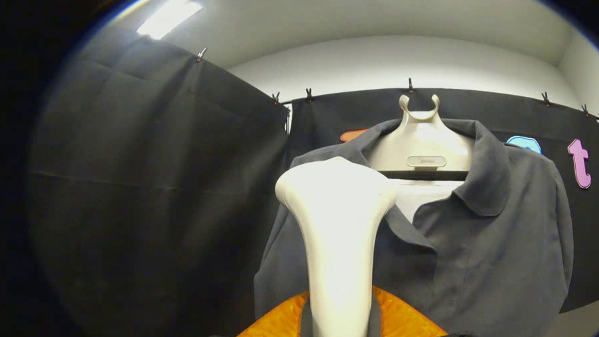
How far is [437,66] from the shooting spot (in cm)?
112.9

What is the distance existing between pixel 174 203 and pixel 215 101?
1.767ft

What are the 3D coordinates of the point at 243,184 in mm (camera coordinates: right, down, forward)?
(-258, 78, 979)

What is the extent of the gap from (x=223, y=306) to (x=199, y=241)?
33.2cm

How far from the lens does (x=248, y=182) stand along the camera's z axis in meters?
1.008

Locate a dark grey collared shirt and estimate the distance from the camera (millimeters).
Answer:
(481, 245), 162 millimeters

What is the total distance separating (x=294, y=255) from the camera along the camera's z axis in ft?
0.926

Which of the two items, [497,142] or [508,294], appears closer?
[508,294]

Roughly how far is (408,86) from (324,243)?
1.412 metres

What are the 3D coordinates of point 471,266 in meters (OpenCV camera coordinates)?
(0.185, 0.118, 0.158)

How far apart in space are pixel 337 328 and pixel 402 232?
6.00 inches

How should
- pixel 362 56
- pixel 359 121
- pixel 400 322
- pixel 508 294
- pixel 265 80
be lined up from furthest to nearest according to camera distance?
pixel 265 80 → pixel 362 56 → pixel 359 121 → pixel 508 294 → pixel 400 322

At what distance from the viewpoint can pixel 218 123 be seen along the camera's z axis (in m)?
0.915

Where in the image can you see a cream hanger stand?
(420, 141)

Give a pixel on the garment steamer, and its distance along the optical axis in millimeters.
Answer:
(338,251), 113 millimeters

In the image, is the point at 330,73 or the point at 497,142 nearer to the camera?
the point at 497,142

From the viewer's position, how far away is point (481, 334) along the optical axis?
4.14 inches

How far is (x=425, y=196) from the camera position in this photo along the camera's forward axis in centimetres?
22.7

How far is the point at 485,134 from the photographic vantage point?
0.703ft

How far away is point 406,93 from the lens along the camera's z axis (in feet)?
3.379
